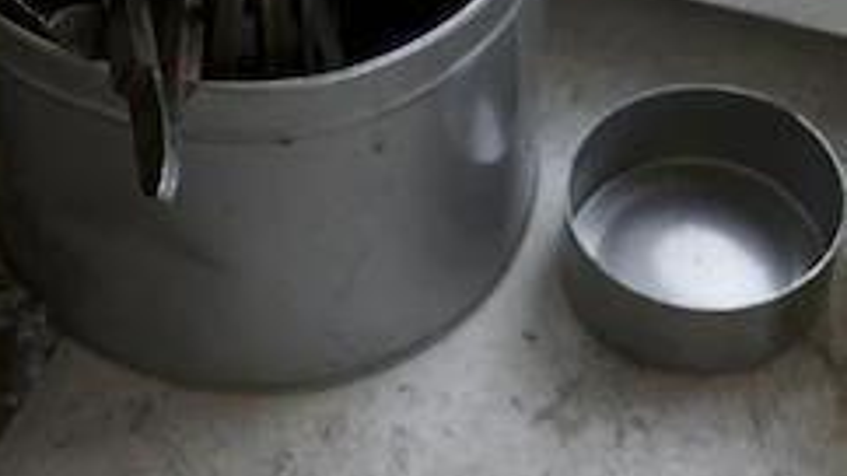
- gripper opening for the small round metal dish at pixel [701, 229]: 6.8 cm
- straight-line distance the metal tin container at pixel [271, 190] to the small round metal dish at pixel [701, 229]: 13.6 cm
